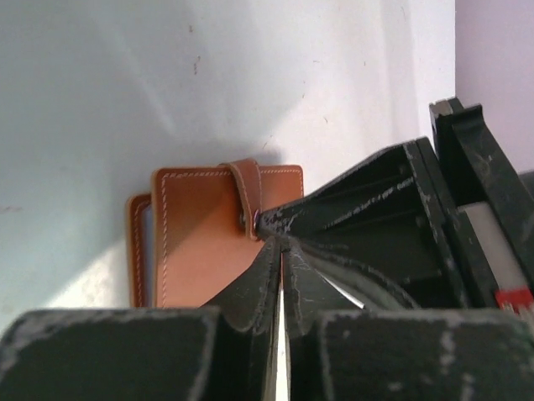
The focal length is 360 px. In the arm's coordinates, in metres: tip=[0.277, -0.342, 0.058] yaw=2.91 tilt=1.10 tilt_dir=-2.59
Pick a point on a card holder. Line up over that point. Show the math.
Card holder: at (195, 245)
Spot straight below the gripper: (280, 243)
Error right in the image: about -0.016 m
Error up in the image: about -0.003 m
Image right, in the arm's axes = (cos(yaw), sin(yaw)) = (cos(2.91), sin(2.91)) = (-0.973, 0.230)
Image up, in the arm's axes = (-sin(yaw), cos(yaw)) = (-0.230, -0.973)
Move = error right * image right + error up * image up = -0.016 * (-0.973, 0.230) + (-0.003) * (-0.230, -0.973) = (0.016, -0.001) m
New position = tip + move = (0.277, -0.342) + (0.016, -0.001) = (0.293, -0.343) m
Length of the move = sqrt(0.016^2 + (-0.001)^2) = 0.016 m
Lined up to begin with (within 0.02 m)? 0.016 < 0.02, so yes
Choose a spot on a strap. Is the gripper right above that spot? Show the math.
Strap: at (244, 167)
Spot straight below the gripper: (280, 243)
Error right in the image: about 0.013 m (measured parallel to the ground, though from here the point appears left of the landing spot)
Error up in the image: about 0.029 m
Image right, in the arm's axes = (cos(yaw), sin(yaw)) = (cos(2.91), sin(2.91)) = (-0.973, 0.230)
Image up, in the arm's axes = (-sin(yaw), cos(yaw)) = (-0.230, -0.973)
Move = error right * image right + error up * image up = 0.013 * (-0.973, 0.230) + 0.029 * (-0.230, -0.973) = (-0.019, -0.025) m
New position = tip + move = (0.277, -0.342) + (-0.019, -0.025) = (0.258, -0.367) m
Length of the move = sqrt((-0.019)^2 + (-0.025)^2) = 0.031 m
Lined up (within 0.02 m)? 0.031 >= 0.02, so no
